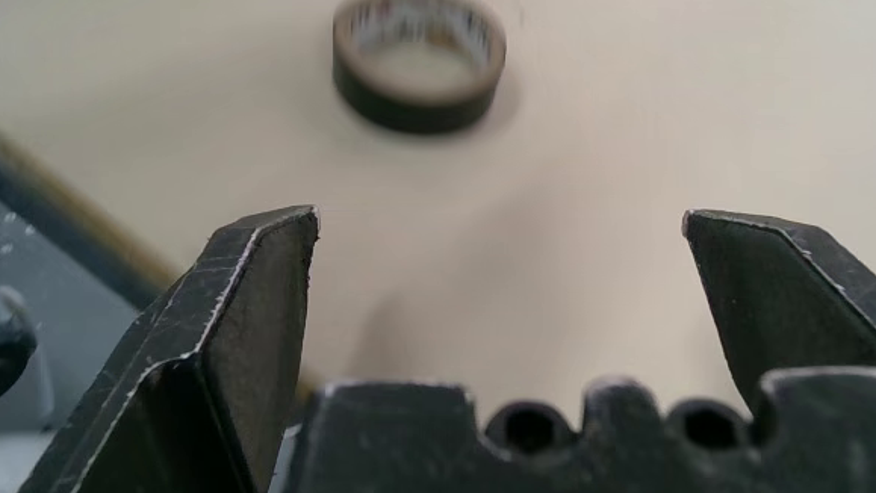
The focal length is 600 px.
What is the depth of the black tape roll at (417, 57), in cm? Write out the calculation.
Actual size ~ 5.0 cm
Opposite edges: (333, 31), (496, 82)
Size in pixels = sqrt((496 - 333)**2 + (82 - 31)**2) = 171 px
Depth = focal length * actual size / size in pixels = 600 * 5.0 / 171 = 17.5 cm
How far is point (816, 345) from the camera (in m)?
0.069
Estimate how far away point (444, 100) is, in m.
0.170
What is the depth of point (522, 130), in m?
0.186
